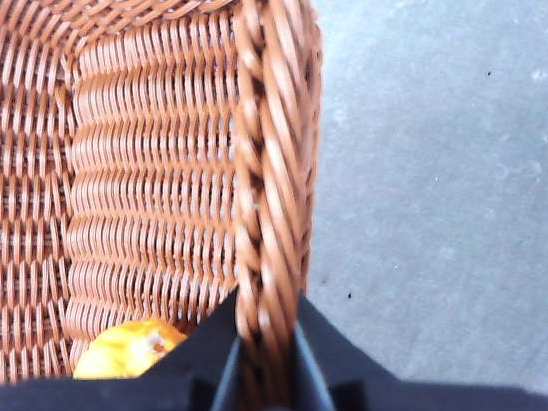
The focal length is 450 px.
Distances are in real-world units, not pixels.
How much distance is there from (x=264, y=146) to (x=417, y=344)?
29.7cm

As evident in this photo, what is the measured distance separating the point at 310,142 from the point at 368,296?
29.2 cm

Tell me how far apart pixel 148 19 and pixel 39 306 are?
0.146 metres

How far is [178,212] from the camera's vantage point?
18.2 centimetres

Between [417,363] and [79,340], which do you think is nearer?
[79,340]

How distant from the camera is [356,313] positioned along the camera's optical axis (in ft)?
1.197

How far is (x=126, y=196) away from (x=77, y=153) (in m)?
0.048

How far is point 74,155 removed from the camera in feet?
0.757

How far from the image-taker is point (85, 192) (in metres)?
0.223

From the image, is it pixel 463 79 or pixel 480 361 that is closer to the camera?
pixel 480 361

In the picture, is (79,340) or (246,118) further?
(79,340)

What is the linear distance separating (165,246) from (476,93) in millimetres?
336

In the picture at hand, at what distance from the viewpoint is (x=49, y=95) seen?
22.9cm

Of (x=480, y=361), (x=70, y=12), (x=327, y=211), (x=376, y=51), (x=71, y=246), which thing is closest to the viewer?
(x=70, y=12)

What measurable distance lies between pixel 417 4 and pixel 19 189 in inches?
16.07

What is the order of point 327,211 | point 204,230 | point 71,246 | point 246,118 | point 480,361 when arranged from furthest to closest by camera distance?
1. point 327,211
2. point 480,361
3. point 71,246
4. point 204,230
5. point 246,118

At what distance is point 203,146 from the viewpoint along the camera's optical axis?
0.584ft

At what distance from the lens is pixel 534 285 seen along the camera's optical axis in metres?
0.338

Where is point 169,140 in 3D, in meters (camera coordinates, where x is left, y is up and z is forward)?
(0.044, 0.027, 0.190)

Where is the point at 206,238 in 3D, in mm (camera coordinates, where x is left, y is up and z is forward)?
(26, -13, 173)

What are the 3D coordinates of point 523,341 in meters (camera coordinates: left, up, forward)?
(-0.179, -0.098, 0.327)

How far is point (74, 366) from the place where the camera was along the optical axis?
0.223 metres

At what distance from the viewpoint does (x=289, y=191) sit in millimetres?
93
